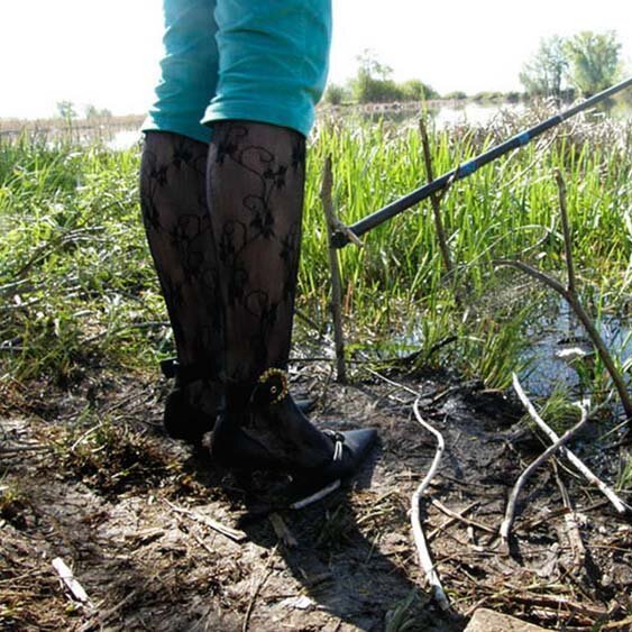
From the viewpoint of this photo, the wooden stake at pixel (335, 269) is 56.2 in away.
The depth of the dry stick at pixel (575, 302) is 50.5 in.
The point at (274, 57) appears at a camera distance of 41.7 in.
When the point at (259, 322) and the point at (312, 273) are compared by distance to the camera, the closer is the point at (259, 322).
